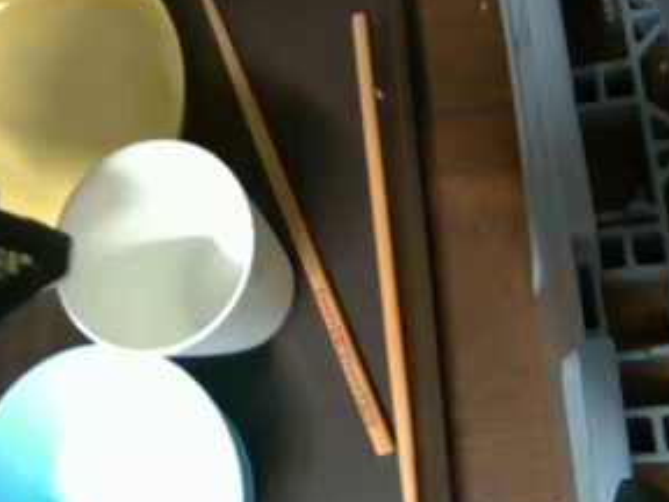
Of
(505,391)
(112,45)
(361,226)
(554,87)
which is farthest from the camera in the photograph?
(112,45)

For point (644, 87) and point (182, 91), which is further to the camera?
point (182, 91)

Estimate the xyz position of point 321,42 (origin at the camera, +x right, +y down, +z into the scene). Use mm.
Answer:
(-6, -96, 354)

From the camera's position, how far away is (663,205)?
28.4 centimetres

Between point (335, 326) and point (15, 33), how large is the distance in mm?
241

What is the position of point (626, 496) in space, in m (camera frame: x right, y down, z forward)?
(0.038, 0.032, 0.100)

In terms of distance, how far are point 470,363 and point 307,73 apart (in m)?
0.15

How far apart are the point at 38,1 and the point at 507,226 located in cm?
26.9

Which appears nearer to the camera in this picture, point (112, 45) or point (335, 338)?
point (335, 338)

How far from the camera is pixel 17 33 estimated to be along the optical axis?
39.6 cm

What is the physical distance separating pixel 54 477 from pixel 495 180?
0.23m

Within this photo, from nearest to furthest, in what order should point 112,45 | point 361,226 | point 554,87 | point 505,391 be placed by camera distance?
point 554,87
point 505,391
point 361,226
point 112,45

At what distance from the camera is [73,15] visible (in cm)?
38.7

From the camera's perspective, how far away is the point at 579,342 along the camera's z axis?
0.20m

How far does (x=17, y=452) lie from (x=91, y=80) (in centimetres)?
18.6

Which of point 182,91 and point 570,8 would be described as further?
point 182,91

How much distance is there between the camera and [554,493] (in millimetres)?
287

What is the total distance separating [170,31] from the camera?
1.157 feet

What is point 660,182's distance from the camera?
0.941 ft

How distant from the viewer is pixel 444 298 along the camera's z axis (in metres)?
0.31

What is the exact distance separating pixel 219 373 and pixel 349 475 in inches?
2.81

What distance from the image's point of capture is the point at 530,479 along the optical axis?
0.951ft

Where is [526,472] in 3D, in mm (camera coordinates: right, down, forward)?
(73, 85, 291)
